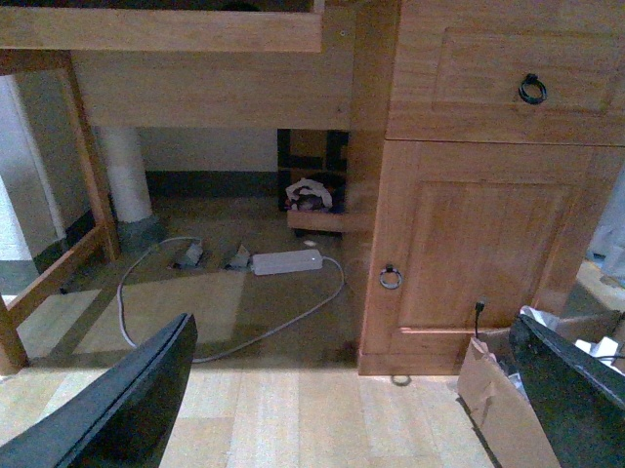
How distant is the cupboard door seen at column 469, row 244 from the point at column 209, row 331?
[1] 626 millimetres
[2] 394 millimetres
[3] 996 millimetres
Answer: [1] 626 millimetres
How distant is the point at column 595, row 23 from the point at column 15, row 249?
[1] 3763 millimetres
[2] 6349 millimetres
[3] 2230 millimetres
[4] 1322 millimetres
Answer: [4] 1322 millimetres
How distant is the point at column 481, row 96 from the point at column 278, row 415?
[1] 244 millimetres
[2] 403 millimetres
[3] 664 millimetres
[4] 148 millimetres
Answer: [3] 664 millimetres
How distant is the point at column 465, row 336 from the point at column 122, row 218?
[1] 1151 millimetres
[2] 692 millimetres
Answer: [1] 1151 millimetres
